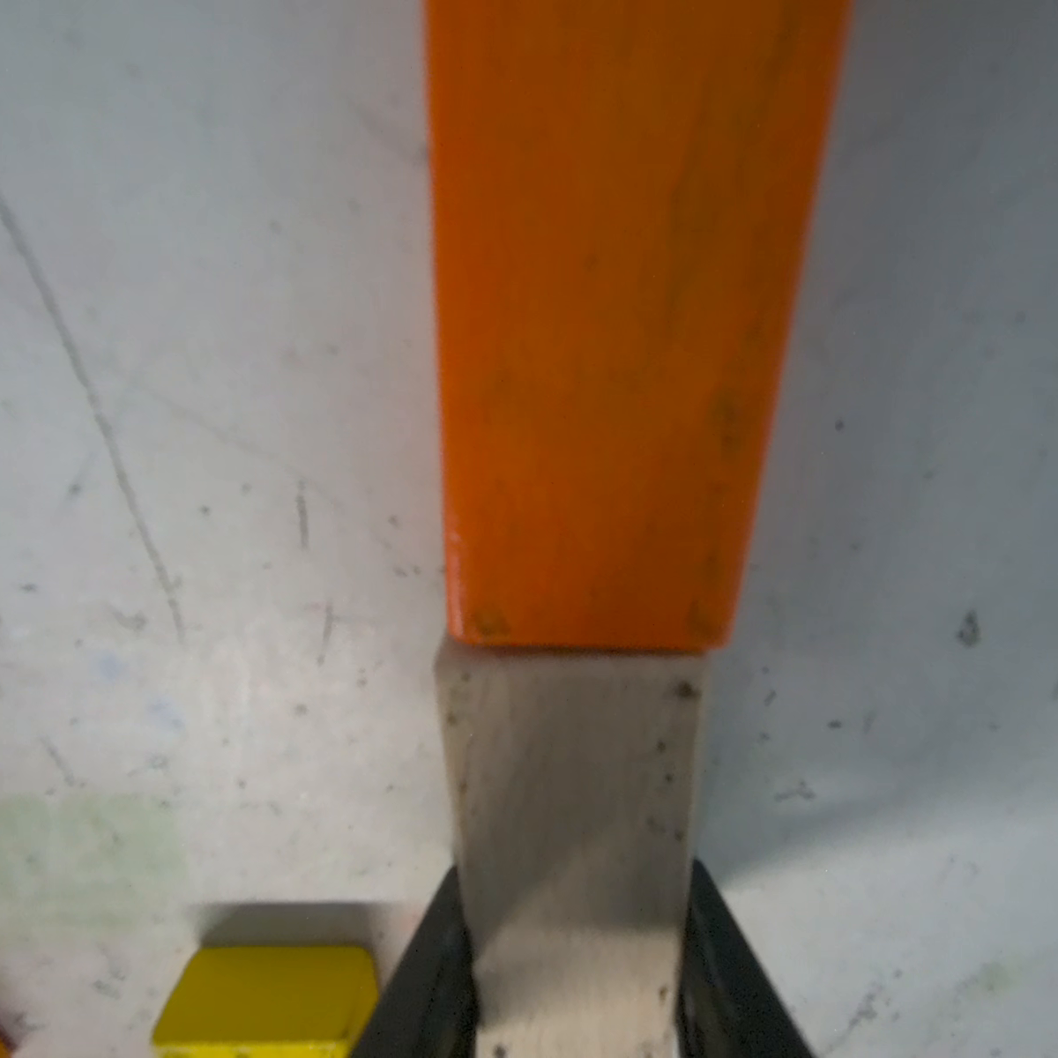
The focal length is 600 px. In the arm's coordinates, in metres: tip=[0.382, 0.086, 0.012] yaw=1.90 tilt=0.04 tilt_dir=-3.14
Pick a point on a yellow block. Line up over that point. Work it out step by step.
Yellow block: pixel (266, 999)
Going straight down, the gripper lands at: (565, 888)
Offset right in the image ≈ -0.047 m
Offset up in the image ≈ -0.014 m
Image right, in the arm's axes = (cos(yaw), sin(yaw)) = (cos(1.90), sin(1.90)) = (-0.323, 0.946)
Image up, in the arm's axes = (-sin(yaw), cos(yaw)) = (-0.946, -0.323)
Move = offset right × image right + offset up × image up = -0.047 × (-0.323, 0.946) + (-0.014) × (-0.946, -0.323) = (0.028, -0.040) m
New position = tip + move = (0.382, 0.086) + (0.028, -0.040) = (0.410, 0.046) m
Length of the move = √(0.028² + (-0.040)²) = 0.049 m
Lined up already (within 0.02 m)? 0.049 ≥ 0.02, so no
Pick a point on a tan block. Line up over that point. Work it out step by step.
Tan block: pixel (576, 807)
Going straight down, the gripper lands at: (565, 888)
Offset right in the image ≈ 0.002 m
Offset up in the image ≈ 0.032 m
Image right, in the arm's axes = (cos(yaw), sin(yaw)) = (cos(1.90), sin(1.90)) = (-0.323, 0.946)
Image up, in the arm's axes = (-sin(yaw), cos(yaw)) = (-0.946, -0.323)
Move = offset right × image right + offset up × image up = 0.002 × (-0.323, 0.946) + 0.032 × (-0.946, -0.323) = (-0.031, -0.008) m
New position = tip + move = (0.382, 0.086) + (-0.031, -0.008) = (0.351, 0.078) m
Length of the move = √((-0.031)² + (-0.008)²) = 0.032 m
Lined up already (within 0.02 m)? 0.032 ≥ 0.02, so no
